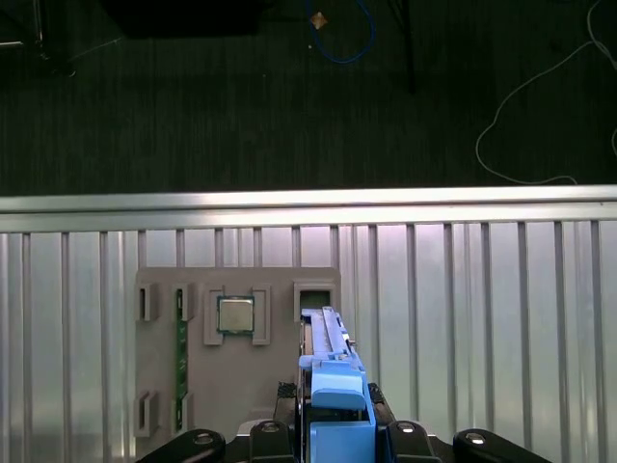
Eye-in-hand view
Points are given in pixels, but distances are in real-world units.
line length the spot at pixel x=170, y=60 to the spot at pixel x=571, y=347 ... 1274 millimeters
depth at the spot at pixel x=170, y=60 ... 1204 millimeters
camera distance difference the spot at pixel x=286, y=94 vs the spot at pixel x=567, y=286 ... 811 millimeters
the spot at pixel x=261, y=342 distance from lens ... 372 millimeters
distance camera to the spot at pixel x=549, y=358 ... 399 millimeters
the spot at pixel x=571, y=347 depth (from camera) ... 400 millimeters
